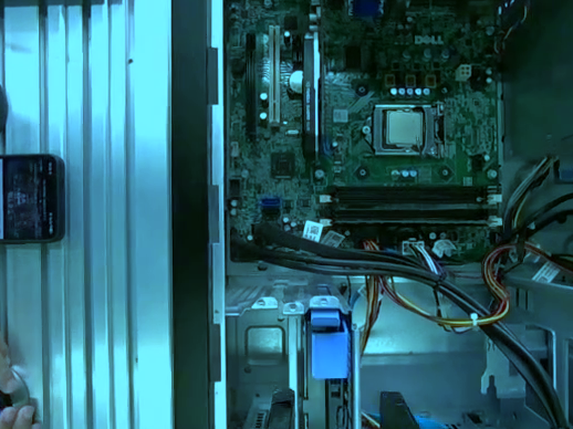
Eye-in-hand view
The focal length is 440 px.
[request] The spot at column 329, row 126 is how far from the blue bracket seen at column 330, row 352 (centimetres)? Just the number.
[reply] 21.5
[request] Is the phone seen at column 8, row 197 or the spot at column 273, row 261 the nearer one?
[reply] spot at column 273, row 261
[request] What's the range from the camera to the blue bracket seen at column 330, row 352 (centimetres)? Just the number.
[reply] 24.6
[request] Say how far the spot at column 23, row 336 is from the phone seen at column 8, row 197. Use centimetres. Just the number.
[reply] 12.8
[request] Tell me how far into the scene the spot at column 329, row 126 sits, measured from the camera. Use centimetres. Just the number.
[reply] 39.2
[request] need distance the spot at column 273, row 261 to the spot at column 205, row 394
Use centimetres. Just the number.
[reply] 12.1
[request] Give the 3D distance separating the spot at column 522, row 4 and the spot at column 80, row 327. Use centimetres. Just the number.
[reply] 48.2
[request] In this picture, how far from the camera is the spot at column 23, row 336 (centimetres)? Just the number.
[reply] 41.1
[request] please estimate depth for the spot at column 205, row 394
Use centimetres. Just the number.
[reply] 23.1
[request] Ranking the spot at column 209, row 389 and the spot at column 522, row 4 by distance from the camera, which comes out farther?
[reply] spot at column 522, row 4
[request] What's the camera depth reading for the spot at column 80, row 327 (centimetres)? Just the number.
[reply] 40.9
